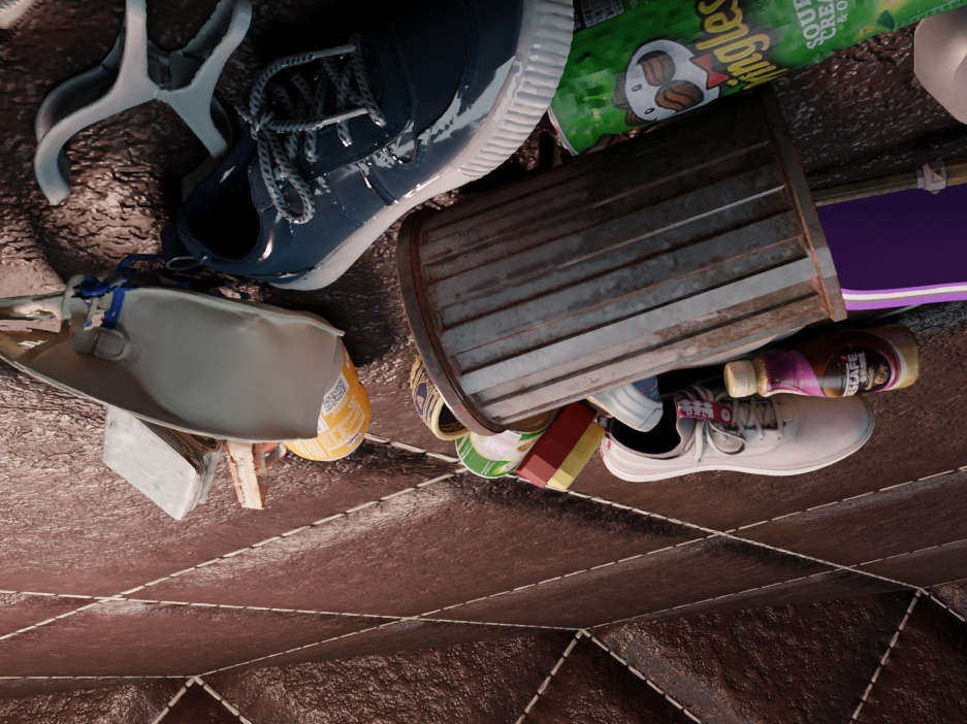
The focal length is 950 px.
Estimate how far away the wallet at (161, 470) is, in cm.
79.2
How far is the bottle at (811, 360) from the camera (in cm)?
85.8
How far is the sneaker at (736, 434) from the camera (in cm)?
90.4
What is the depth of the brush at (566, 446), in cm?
87.5
